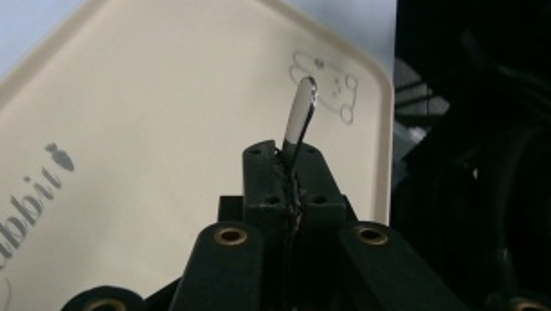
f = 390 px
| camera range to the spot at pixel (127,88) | 0.256 metres |
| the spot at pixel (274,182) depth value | 0.093 metres |
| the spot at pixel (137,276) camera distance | 0.198 metres |
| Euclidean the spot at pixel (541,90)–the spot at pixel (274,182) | 0.474 metres |
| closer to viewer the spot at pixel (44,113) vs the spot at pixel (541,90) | the spot at pixel (44,113) |
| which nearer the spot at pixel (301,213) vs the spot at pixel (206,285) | the spot at pixel (206,285) |
